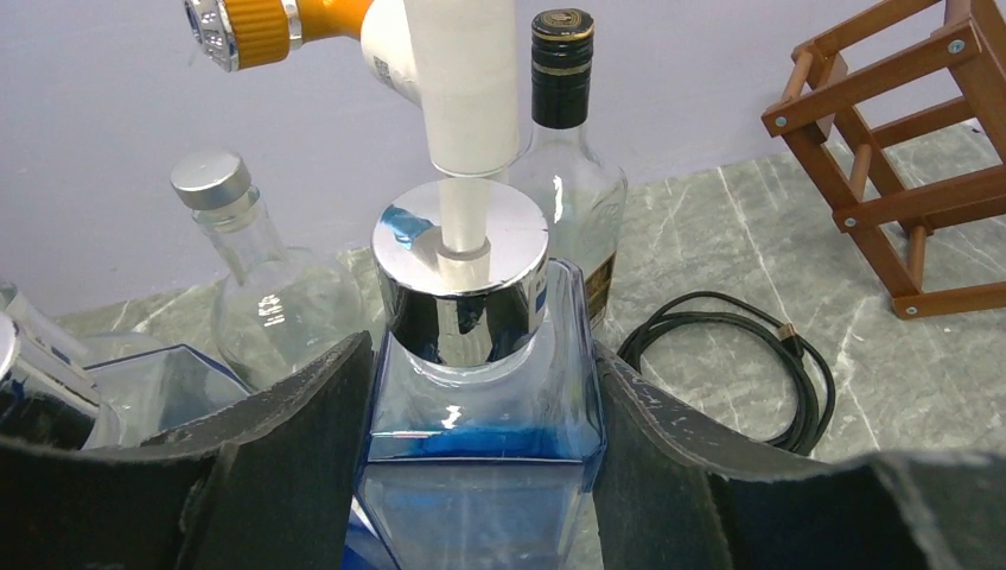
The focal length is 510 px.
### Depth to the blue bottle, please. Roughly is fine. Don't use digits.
one hundred four millimetres

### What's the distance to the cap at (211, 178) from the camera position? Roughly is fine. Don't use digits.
two hundred thirty-five millimetres

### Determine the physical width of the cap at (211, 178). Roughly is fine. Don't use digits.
thirty-two millimetres

